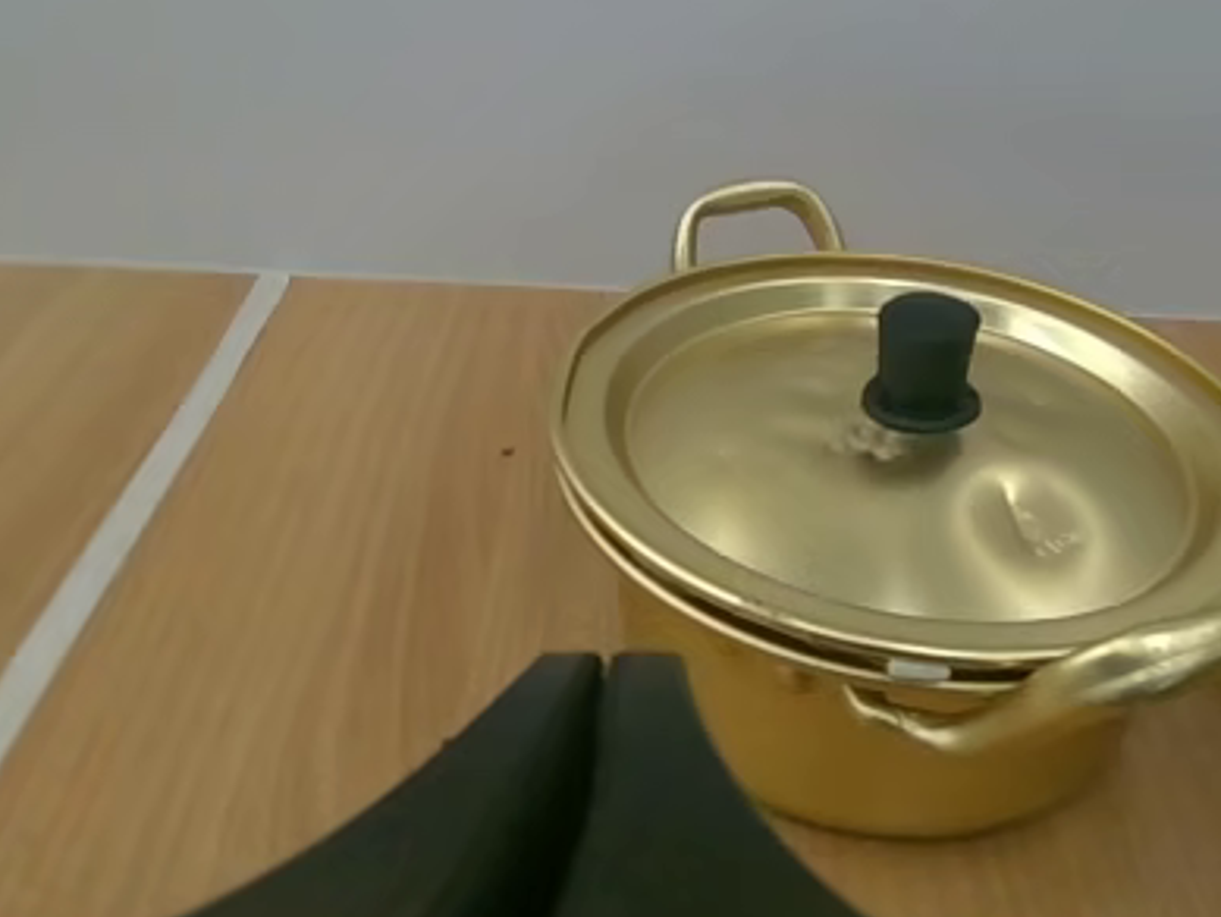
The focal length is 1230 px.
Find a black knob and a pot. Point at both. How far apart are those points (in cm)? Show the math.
Black knob: pixel (924, 362), depth ≈ 27.3 cm
Pot: pixel (924, 733), depth ≈ 22.8 cm
Offset across the image ≈ 7.0 cm
Depth offset = 27.3 − 22.8 = 4.5 cm
Distance = √(offset across the image² + depth offset²) = √(7.0² + 4.5²) = 8.3 cm
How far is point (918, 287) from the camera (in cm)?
35.1
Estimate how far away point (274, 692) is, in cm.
30.1
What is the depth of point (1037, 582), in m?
0.244
